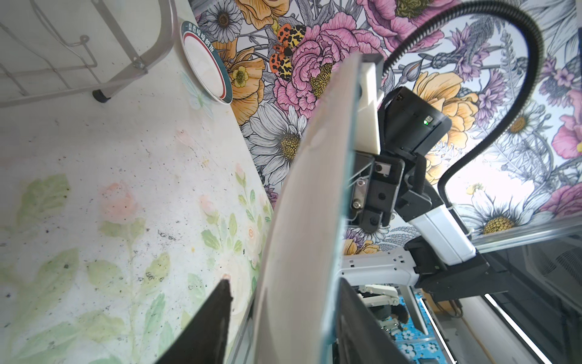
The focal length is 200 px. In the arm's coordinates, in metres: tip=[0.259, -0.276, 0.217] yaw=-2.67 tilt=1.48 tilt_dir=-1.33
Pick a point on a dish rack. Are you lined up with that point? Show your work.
Dish rack: at (144, 61)
Where the gripper would land if lowered vertically: (14, 341)
Error right in the picture ~ -0.099 m, ignoring height (the point only appears right of the landing spot because of the viewpoint)
Error up in the picture ~ 0.220 m
Picture right, in the arm's axes = (cos(yaw), sin(yaw)) = (cos(-2.67), sin(-2.67)) = (-0.891, -0.454)
Picture up, in the arm's axes = (-sin(yaw), cos(yaw)) = (0.454, -0.891)
Move = error right * picture right + error up * picture up = -0.099 * (-0.891, -0.454) + 0.220 * (0.454, -0.891) = (0.188, -0.151) m
Target = tip + move = (0.259, -0.276) + (0.188, -0.151) = (0.447, -0.427) m
Length of the move = sqrt(0.188**2 + (-0.151)**2) = 0.241 m
Lined up (within 0.02 m)? 0.241 >= 0.02, so no
